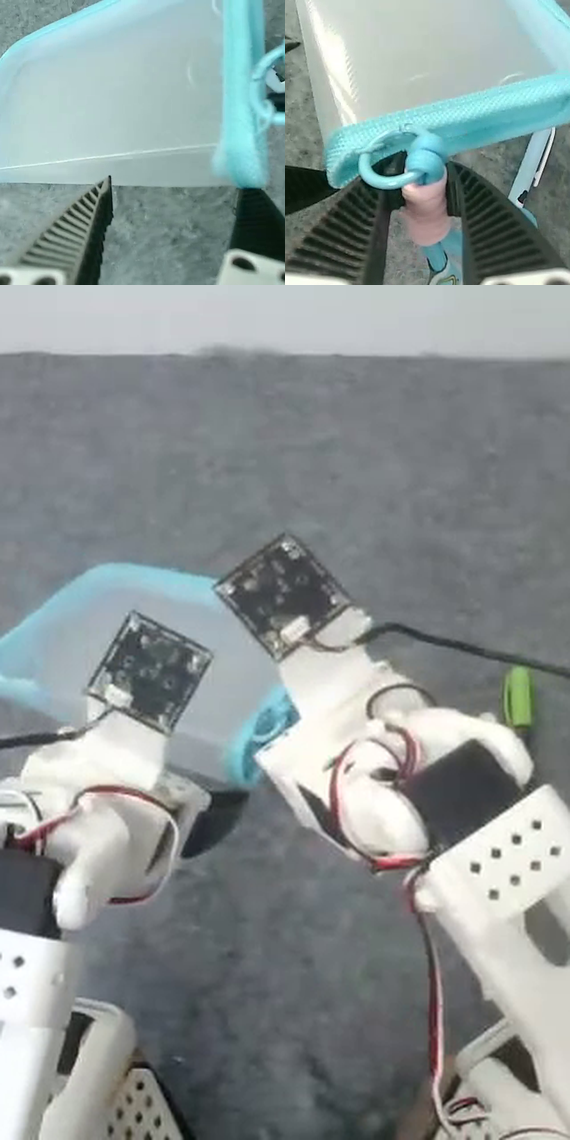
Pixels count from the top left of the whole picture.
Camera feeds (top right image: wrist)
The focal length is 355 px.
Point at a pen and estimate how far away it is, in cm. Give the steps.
Pixel: (534, 162)
Endpoints: (521, 161), (543, 169)
Size in the image = √((543 - 521)² + (169 - 161)²) = 23 px
True size ≈ 1.5 cm
Depth = focal length × true size / size in the image = 355 × 1.5 / 23 = 23.2 cm
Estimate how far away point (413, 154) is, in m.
0.120
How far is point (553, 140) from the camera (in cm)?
23.7
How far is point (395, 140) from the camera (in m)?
0.135
